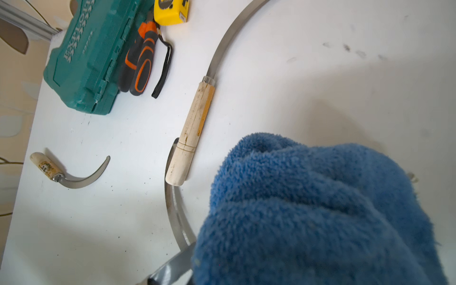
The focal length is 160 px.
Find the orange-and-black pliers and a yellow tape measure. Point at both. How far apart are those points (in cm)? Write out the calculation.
Orange-and-black pliers: pixel (148, 33), depth ≈ 27.0 cm
Yellow tape measure: pixel (170, 10), depth ≈ 24.5 cm
Difference across the image ≈ 5.0 cm
Depth difference = 27.0 − 24.5 = 2.5 cm
Distance = √(difference across the image² + depth difference²) = √(5.0² + 2.5²) = 5.6 cm
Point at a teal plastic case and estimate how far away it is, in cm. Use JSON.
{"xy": [81, 72], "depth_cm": 26.6}
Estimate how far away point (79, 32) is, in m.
0.294
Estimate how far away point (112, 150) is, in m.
0.292
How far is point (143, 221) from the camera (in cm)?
23.7
